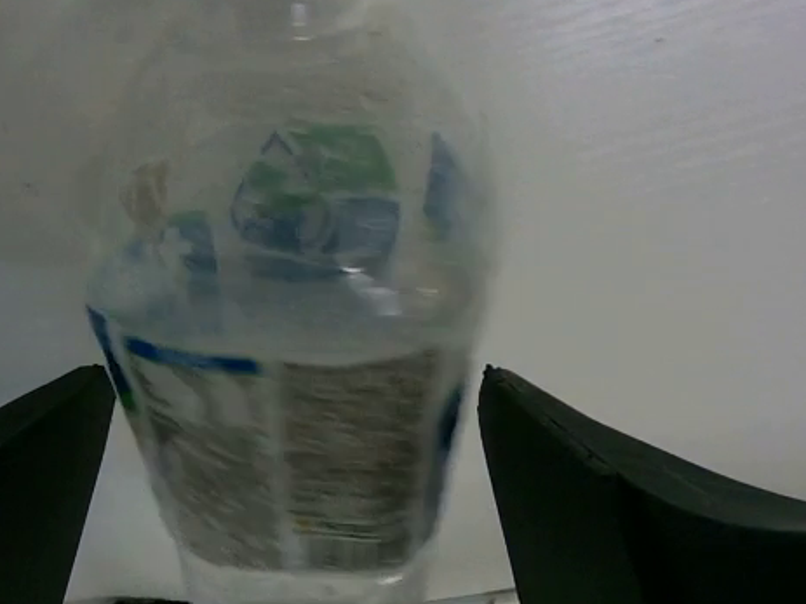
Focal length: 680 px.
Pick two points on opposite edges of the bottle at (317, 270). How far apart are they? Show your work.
Actual size ≈ 9.6 cm
Edge pixels: (98, 239), (484, 295)
Size in pixels = √((484 − 98)² + (295 − 239)²) = 390 px
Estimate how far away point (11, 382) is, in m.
0.198
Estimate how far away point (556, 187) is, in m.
0.154
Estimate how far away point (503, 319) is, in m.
0.183
